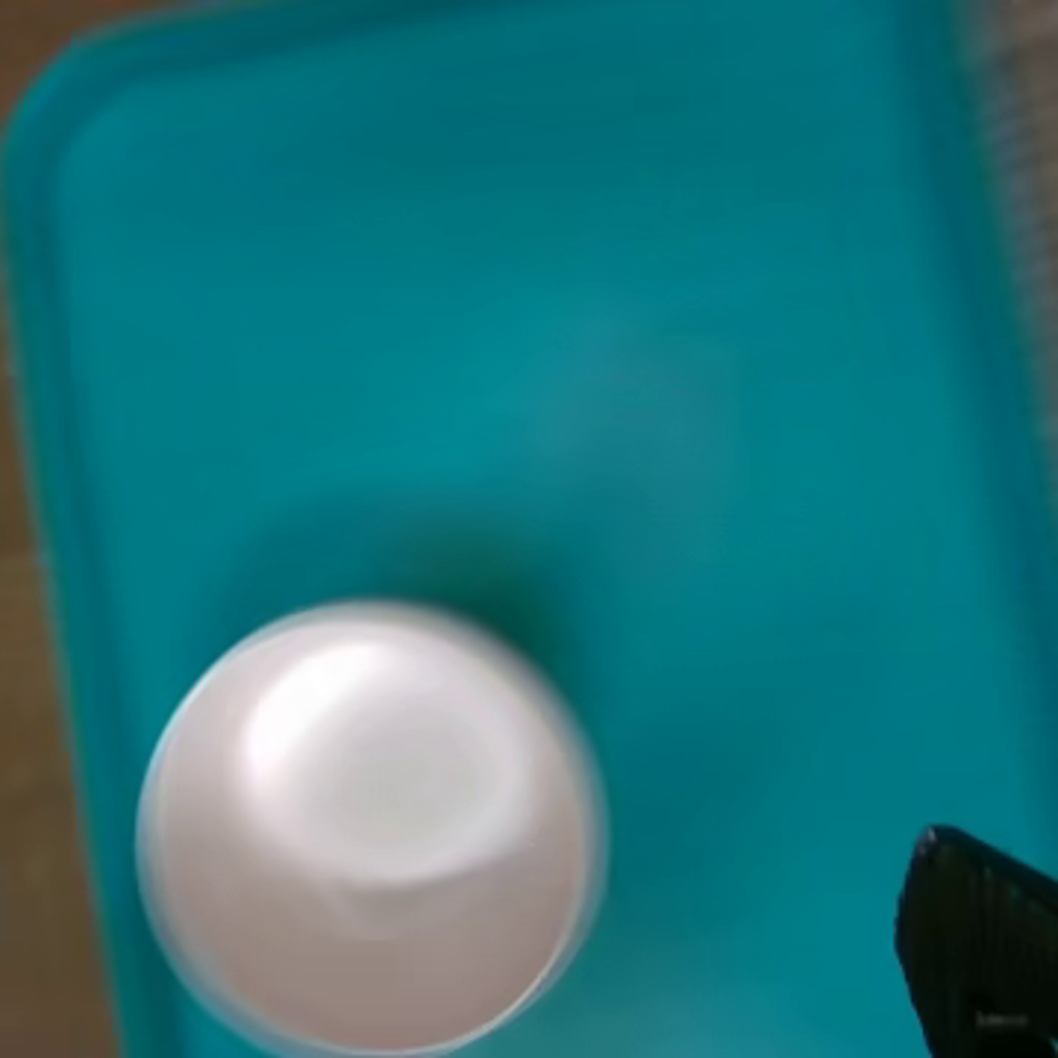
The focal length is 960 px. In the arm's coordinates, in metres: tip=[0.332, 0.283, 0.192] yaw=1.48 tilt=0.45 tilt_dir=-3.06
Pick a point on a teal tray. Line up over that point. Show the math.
Teal tray: pixel (515, 307)
Going straight down, the gripper lands at: (494, 651)
Gap right in the picture ≈ 0.006 m
Gap up in the picture ≈ 0.105 m
Picture right, in the arm's axes = (cos(yaw), sin(yaw)) = (cos(1.48), sin(1.48)) = (0.091, 0.996)
Picture up, in the arm's axes = (-sin(yaw), cos(yaw)) = (-0.996, 0.091)
Move = gap right × picture right + gap up × picture up = 0.006 × (0.091, 0.996) + 0.105 × (-0.996, 0.091) = (-0.104, 0.016) m
New position = tip + move = (0.332, 0.283) + (-0.104, 0.016) = (0.228, 0.299) m
Length of the move = √((-0.104)² + 0.016²) = 0.105 m
Lined up to begin with (within 0.02 m)? 0.105 ≥ 0.02, so no
